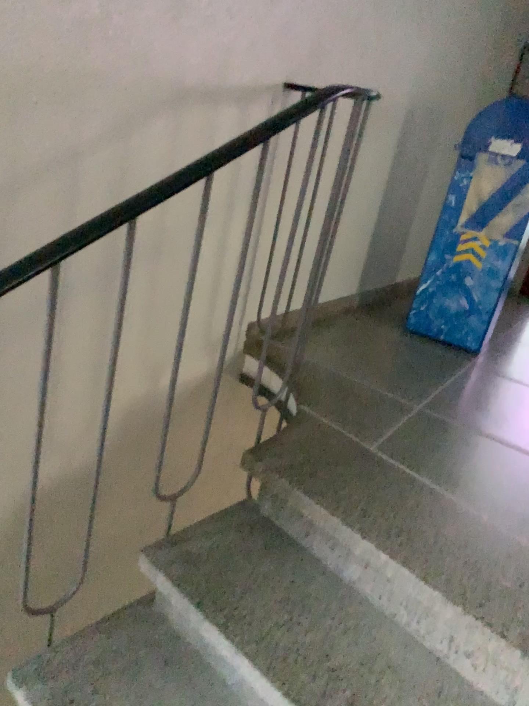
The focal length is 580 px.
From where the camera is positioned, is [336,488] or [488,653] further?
[336,488]

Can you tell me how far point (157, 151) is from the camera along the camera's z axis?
5.07 ft

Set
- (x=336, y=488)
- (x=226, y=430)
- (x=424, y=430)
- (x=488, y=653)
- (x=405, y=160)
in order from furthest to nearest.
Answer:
1. (x=405, y=160)
2. (x=226, y=430)
3. (x=424, y=430)
4. (x=336, y=488)
5. (x=488, y=653)

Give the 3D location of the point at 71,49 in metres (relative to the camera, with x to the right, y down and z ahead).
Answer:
(-0.41, -0.62, 1.23)

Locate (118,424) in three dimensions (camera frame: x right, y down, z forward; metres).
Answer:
(-0.46, 0.25, 1.85)

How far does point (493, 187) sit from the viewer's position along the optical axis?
2.50m

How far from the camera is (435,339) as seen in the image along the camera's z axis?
8.91ft

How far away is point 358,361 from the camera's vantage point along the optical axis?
227 centimetres

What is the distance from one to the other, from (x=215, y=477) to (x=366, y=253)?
131 centimetres

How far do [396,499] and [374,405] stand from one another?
52cm

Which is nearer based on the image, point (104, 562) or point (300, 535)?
point (300, 535)

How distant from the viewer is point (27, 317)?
54.8 inches

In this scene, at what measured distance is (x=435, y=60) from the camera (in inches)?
112

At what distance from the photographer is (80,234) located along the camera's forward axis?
3.44 feet

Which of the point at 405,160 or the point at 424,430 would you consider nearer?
the point at 424,430

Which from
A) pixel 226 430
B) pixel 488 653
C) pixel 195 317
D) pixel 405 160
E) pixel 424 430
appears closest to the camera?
pixel 488 653

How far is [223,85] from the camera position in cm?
166

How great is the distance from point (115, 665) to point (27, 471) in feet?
1.98

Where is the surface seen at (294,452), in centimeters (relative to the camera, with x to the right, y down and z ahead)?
(8, 29, 158)

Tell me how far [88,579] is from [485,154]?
2277 millimetres

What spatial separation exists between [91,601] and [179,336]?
126cm

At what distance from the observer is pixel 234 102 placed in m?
1.73

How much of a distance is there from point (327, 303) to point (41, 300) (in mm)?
1638
